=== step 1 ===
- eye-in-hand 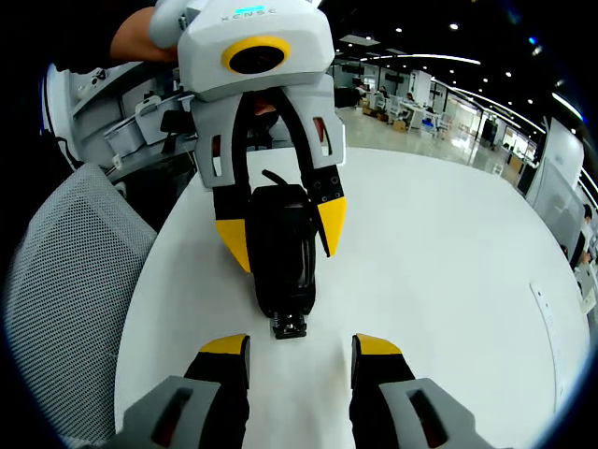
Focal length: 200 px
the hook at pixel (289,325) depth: 138 millimeters
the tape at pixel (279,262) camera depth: 118 millimeters
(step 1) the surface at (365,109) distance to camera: 3660 millimeters
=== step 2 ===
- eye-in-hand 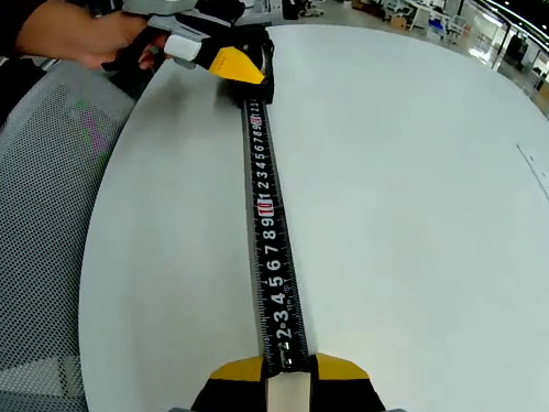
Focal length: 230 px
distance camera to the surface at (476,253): 131 millimeters
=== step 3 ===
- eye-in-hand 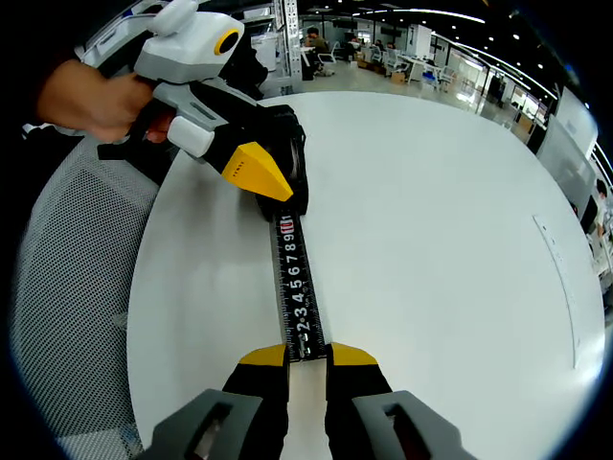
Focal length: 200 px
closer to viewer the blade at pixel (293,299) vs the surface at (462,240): The blade at pixel (293,299)
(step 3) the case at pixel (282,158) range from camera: 147 millimeters
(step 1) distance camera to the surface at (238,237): 132 millimeters
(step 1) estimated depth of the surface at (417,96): 3317 millimeters
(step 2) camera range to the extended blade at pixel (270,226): 143 millimeters
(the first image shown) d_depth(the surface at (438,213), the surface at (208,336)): 114 millimeters
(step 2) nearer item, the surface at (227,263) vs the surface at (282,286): The surface at (282,286)
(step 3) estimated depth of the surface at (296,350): 103 millimeters
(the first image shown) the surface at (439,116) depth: 2962 millimeters
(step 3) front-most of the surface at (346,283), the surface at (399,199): The surface at (346,283)
